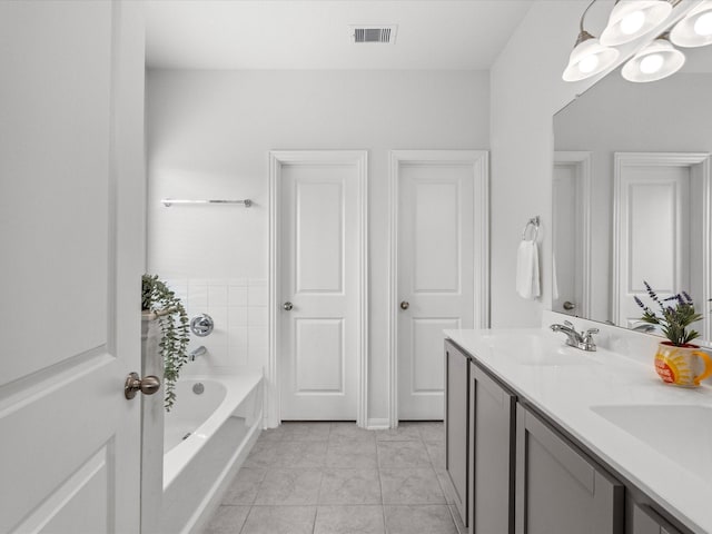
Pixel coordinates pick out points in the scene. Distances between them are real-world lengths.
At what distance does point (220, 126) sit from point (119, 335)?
7.95ft

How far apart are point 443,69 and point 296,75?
1.07 metres

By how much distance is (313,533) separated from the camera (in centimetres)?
176

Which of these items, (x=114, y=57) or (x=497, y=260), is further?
(x=497, y=260)

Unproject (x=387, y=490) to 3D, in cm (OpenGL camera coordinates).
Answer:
(17, -116, -209)

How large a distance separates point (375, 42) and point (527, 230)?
5.01 ft

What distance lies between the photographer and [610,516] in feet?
2.27

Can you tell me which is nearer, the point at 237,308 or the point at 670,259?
the point at 670,259

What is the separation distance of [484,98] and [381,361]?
2.05 meters

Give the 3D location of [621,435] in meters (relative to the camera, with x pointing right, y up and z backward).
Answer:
(0.50, -0.32, -0.76)

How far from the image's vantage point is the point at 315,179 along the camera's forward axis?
298 centimetres

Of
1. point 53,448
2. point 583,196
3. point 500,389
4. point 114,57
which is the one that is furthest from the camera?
point 583,196

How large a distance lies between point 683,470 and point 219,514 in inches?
75.4

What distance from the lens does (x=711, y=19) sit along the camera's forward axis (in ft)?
3.59

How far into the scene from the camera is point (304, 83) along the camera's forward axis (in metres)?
2.91

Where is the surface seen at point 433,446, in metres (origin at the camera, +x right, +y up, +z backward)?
(0.50, -1.16, -2.59)

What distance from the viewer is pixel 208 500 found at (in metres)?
1.86

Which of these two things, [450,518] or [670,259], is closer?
[670,259]

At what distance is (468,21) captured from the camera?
2354 millimetres

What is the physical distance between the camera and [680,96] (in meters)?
1.21

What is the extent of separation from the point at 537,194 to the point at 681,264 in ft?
3.22

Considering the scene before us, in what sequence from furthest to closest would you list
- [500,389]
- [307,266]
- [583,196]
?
[307,266] → [583,196] → [500,389]

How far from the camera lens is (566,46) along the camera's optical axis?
183cm
